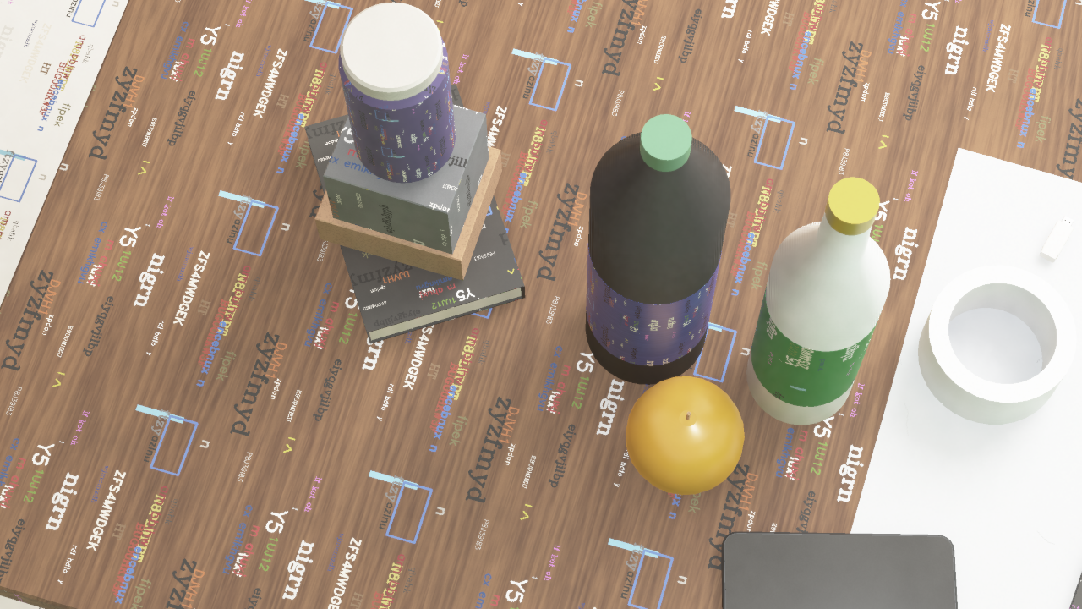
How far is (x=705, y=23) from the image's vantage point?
1.61 meters

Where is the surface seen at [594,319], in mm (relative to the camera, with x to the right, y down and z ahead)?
(37, 10, 1449)

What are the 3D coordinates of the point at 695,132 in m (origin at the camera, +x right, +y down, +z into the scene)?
(0.116, -0.130, 1.581)

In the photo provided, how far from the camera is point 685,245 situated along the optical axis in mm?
1287

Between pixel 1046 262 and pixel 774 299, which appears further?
pixel 1046 262

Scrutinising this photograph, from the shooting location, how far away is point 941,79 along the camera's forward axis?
159.6 centimetres

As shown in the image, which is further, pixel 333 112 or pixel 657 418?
pixel 333 112

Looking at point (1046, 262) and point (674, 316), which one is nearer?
point (674, 316)

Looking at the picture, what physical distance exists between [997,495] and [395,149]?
489mm

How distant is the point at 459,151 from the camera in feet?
4.69

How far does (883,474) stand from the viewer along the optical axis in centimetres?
148.0

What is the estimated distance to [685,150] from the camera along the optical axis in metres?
1.23

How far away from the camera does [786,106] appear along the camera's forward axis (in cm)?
158.8

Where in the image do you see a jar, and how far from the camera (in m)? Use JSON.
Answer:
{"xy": [397, 92], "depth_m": 1.300}

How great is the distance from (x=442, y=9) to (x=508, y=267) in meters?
0.23

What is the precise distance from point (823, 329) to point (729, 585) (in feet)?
0.72

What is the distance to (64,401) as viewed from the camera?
1505mm

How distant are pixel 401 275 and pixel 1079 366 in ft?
1.61
